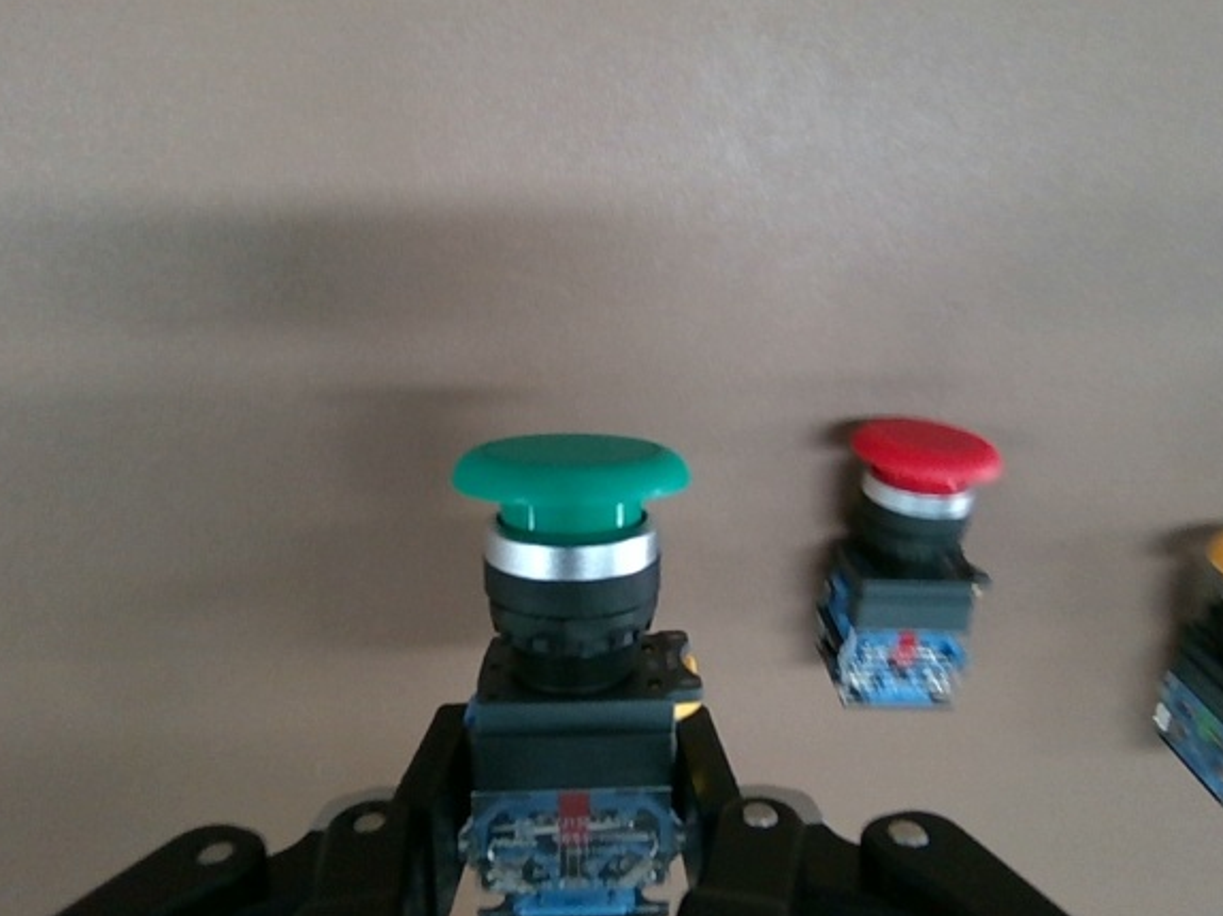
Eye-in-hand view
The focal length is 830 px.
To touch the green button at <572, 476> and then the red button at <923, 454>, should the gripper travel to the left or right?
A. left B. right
B
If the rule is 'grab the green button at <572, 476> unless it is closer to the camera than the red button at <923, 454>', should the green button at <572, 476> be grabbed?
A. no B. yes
A
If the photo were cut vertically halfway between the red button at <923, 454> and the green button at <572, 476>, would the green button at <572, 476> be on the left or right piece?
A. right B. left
B
